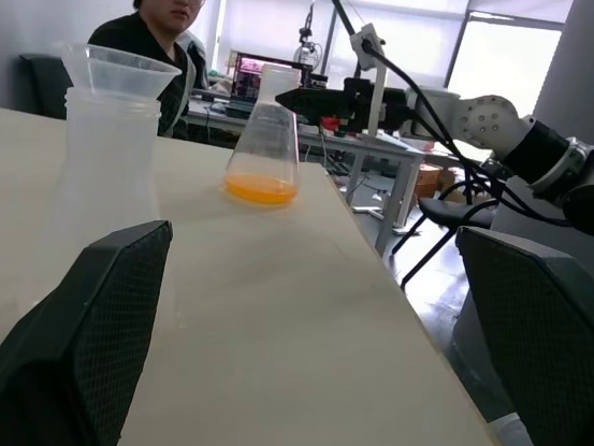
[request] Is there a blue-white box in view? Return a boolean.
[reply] false
[request] camera-to-person @ (169, 16) minus camera-to-pixel (561, 148)?
[reply] by 0.539 meters
